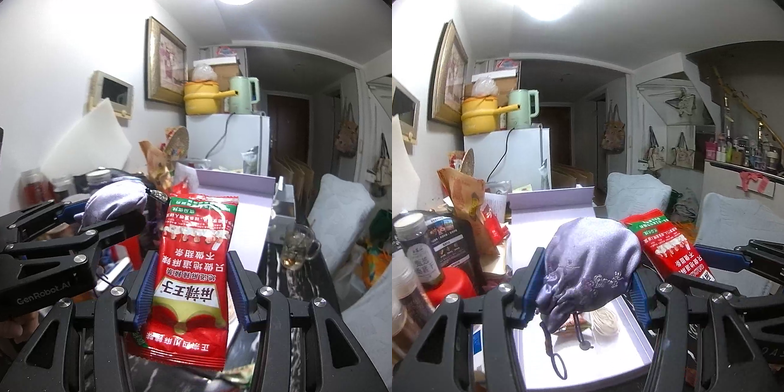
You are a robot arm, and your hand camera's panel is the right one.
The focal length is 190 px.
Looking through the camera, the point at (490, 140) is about 884 mm away.
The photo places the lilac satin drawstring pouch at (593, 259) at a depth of 82 mm.
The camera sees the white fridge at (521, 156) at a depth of 980 mm.
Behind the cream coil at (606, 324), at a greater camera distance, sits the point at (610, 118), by 2092 mm.
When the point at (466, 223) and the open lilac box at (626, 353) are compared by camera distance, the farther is the point at (466, 223).
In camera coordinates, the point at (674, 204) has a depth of 2040 mm.
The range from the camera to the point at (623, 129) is 2141 mm.
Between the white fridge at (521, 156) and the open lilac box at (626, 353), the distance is 1002 mm.
